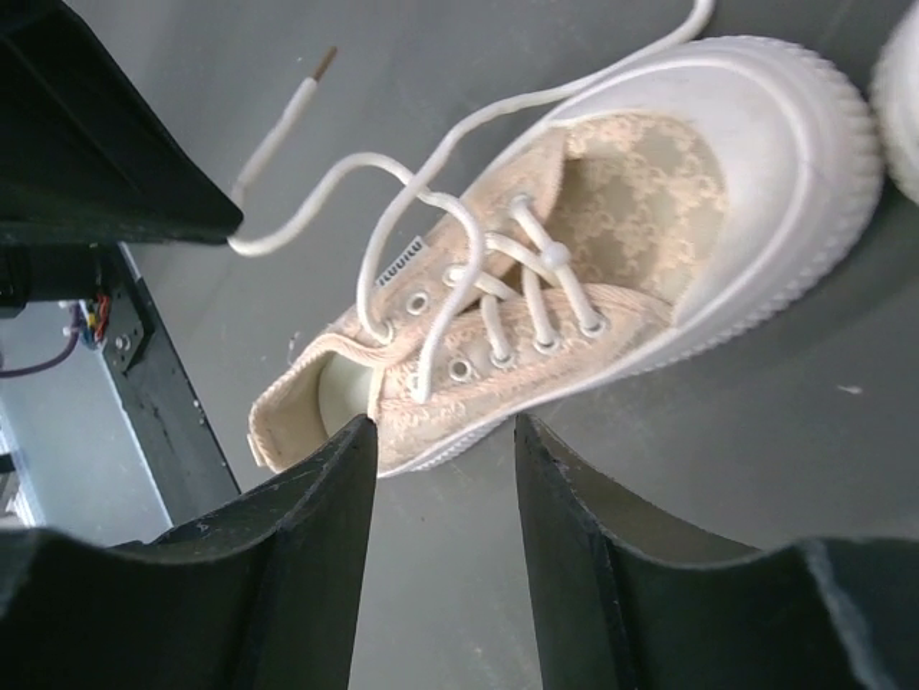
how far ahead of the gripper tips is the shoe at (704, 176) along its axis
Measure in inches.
Roughly 2.1 in
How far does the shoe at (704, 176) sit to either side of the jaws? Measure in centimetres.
Right: 7.1 cm
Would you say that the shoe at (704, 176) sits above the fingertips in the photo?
Yes
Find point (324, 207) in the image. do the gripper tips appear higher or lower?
Lower
